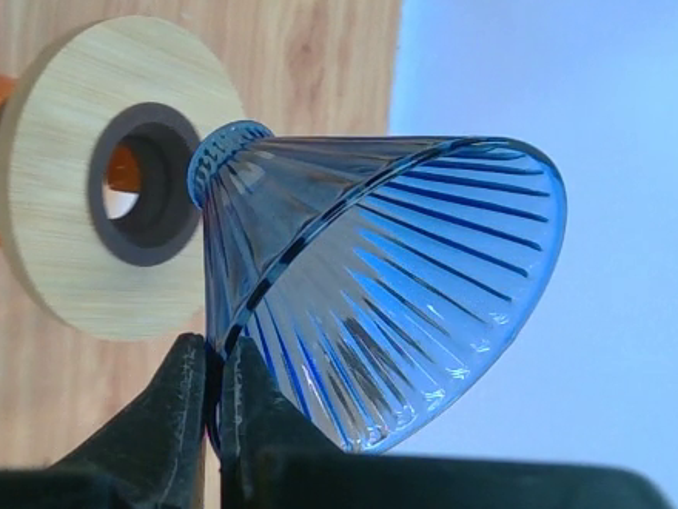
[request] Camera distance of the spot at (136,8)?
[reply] It's 39 centimeters away.
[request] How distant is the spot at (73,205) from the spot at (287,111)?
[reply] Close to 35 centimeters.
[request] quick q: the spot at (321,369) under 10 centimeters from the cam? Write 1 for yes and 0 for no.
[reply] 0
